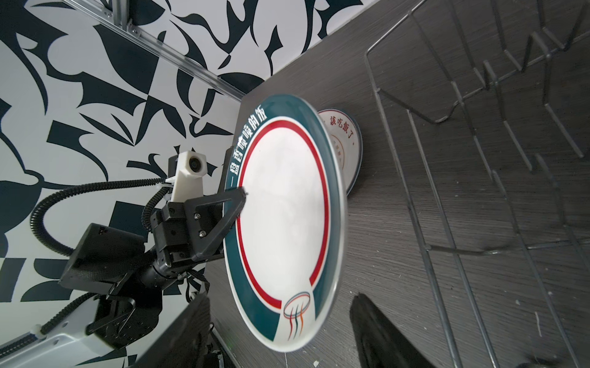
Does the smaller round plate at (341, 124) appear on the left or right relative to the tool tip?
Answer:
right
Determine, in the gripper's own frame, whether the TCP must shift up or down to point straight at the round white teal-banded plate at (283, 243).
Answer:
down
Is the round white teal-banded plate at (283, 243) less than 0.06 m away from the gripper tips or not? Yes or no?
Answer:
no
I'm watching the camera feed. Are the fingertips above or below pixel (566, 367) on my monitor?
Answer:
above
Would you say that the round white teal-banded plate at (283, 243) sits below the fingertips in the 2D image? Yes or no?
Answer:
no
